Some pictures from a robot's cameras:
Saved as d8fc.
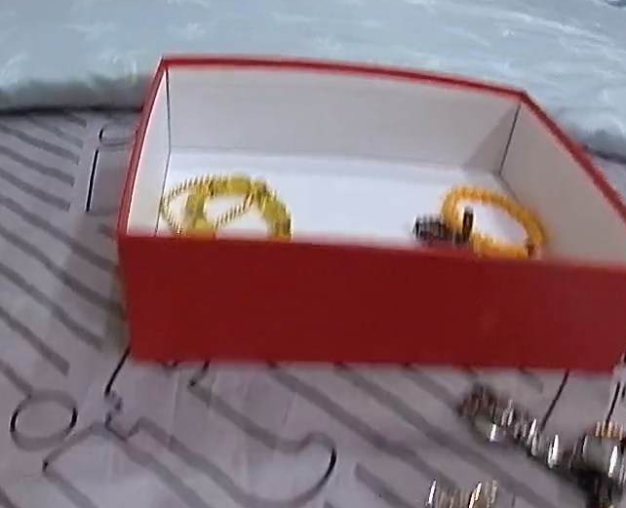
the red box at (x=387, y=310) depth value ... 22.7 cm
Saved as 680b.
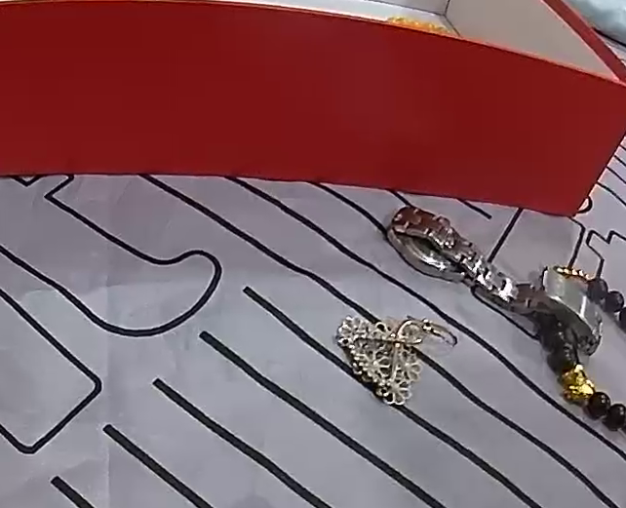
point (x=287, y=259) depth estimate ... 18.4 cm
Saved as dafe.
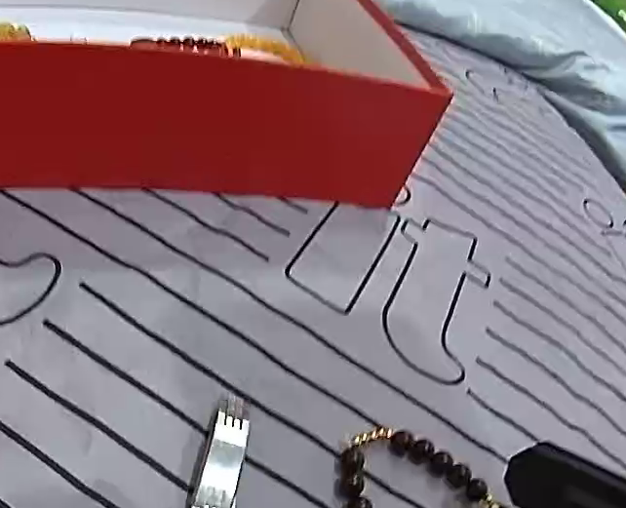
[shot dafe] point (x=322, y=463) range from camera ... 18.0 cm
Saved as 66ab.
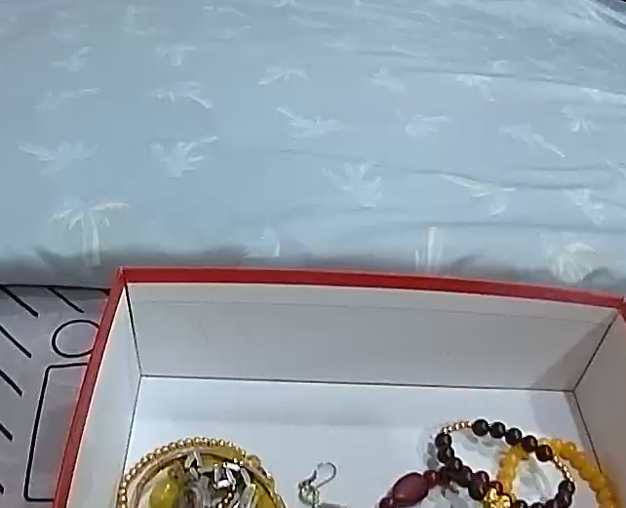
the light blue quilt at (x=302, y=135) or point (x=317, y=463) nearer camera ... Point (x=317, y=463)
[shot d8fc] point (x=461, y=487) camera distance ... 21.0 cm
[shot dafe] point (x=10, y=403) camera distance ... 15.4 cm
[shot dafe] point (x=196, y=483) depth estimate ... 15.9 cm
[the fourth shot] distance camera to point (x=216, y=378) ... 27.2 cm
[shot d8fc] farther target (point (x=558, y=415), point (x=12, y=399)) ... Point (x=558, y=415)
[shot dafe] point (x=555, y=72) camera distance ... 55.5 cm
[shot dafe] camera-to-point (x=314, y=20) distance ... 35.8 cm
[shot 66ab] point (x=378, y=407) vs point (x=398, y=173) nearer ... Point (x=378, y=407)
